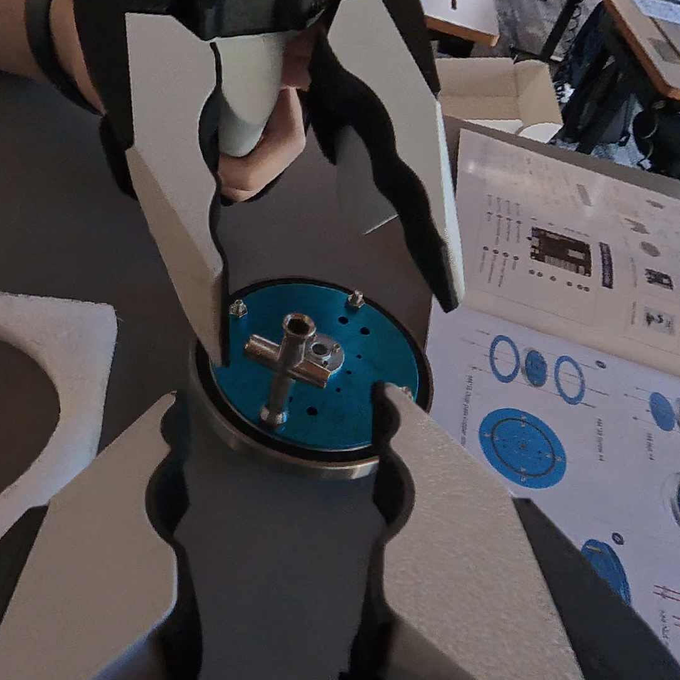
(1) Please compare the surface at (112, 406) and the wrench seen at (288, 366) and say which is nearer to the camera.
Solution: the wrench seen at (288, 366)
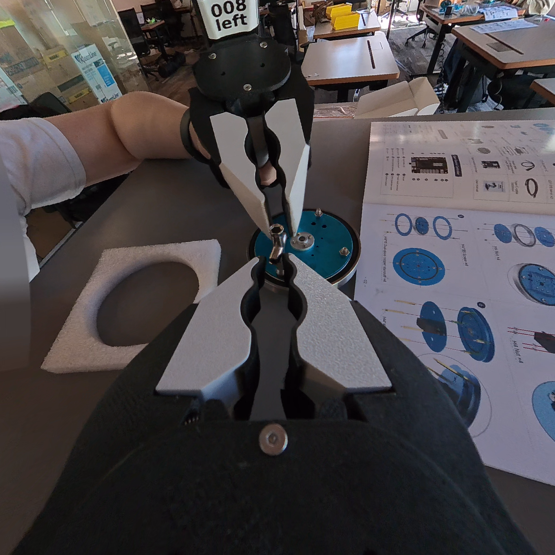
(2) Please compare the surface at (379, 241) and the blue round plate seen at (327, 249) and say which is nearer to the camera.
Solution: the blue round plate seen at (327, 249)
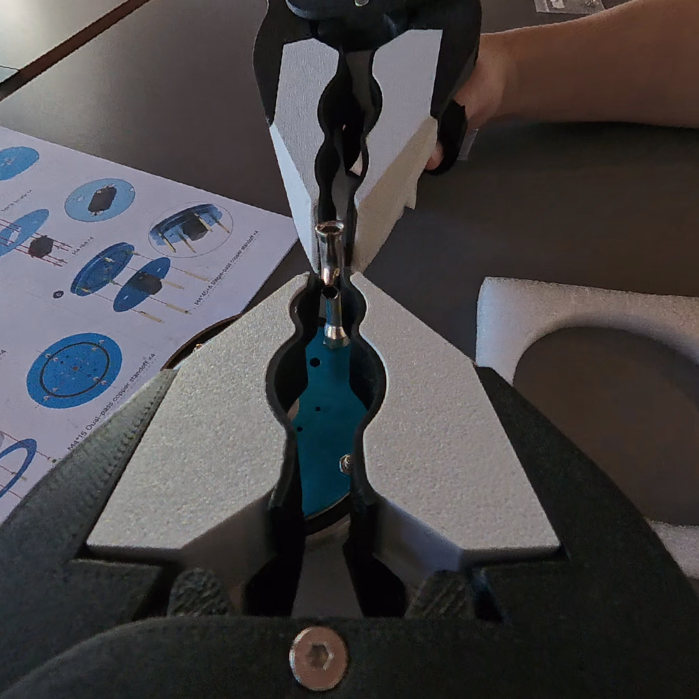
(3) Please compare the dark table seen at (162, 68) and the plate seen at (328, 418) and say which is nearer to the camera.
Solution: the plate
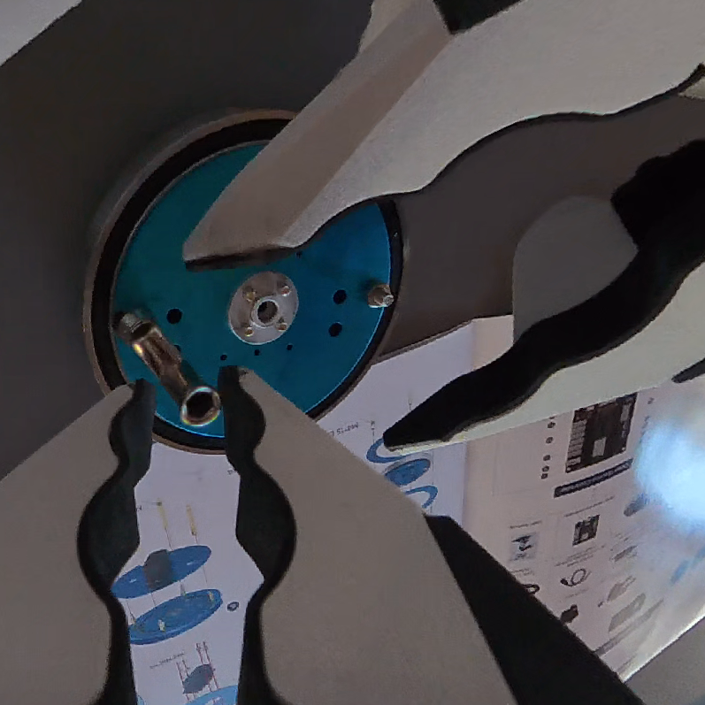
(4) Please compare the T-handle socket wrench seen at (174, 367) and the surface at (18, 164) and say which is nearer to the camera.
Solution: the T-handle socket wrench seen at (174, 367)
